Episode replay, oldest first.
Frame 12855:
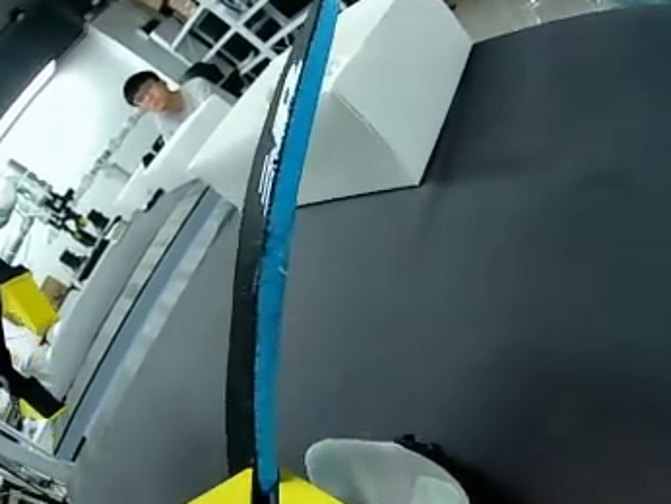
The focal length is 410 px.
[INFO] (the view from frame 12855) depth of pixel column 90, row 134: 391cm
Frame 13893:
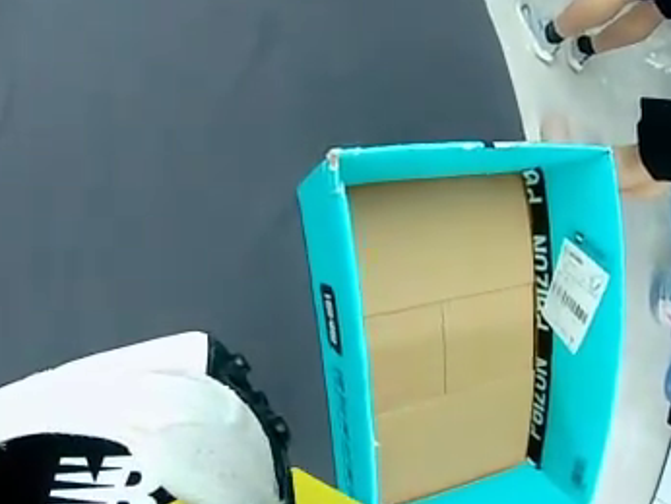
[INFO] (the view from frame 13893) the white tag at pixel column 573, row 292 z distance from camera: 40cm
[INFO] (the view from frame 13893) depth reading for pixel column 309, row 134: 41cm
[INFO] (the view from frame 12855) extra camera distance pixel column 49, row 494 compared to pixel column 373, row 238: 95cm
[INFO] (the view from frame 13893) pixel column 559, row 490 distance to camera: 40cm
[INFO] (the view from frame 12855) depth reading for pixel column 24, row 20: 320cm
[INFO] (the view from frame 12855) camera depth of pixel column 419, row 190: 42cm
